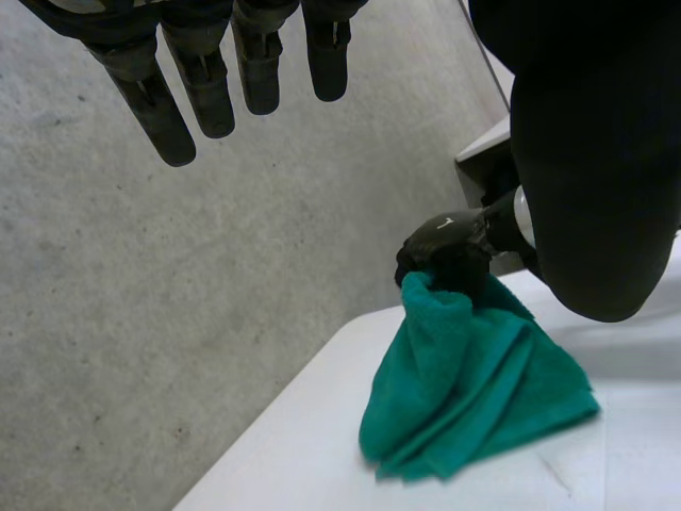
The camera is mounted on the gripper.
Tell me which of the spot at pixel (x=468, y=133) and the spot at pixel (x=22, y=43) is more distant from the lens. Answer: spot at pixel (x=468, y=133)
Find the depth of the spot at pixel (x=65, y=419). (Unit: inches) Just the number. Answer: 20.8
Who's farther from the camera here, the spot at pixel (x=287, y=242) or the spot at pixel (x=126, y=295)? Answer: spot at pixel (x=287, y=242)
